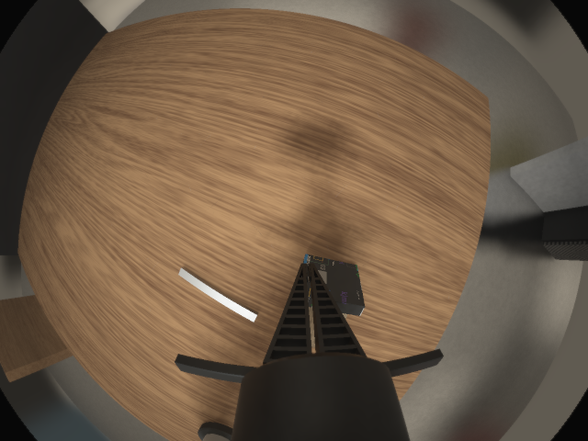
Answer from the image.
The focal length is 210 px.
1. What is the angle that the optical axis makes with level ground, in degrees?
Around 85°.
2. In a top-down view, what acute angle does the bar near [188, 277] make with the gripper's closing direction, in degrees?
Around 26°.
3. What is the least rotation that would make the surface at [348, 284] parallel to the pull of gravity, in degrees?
Around 26°.
